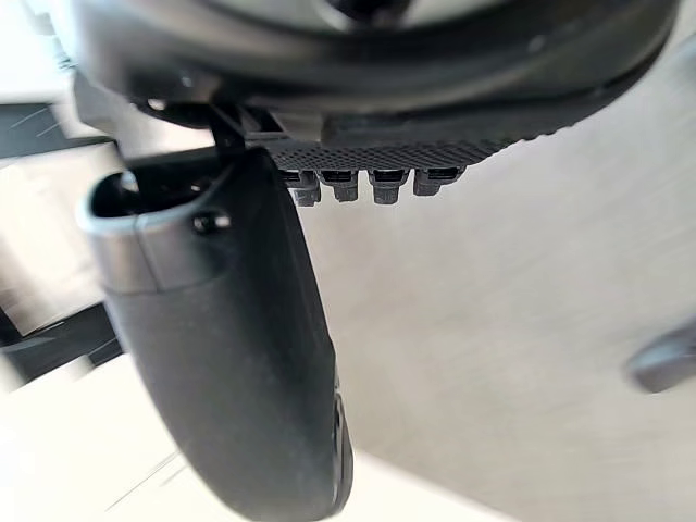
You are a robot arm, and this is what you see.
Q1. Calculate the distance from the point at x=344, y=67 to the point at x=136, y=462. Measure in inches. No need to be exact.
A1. 49

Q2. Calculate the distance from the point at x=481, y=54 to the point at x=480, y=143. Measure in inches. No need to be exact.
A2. 1

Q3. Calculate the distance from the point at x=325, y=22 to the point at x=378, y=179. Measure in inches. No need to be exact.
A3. 4

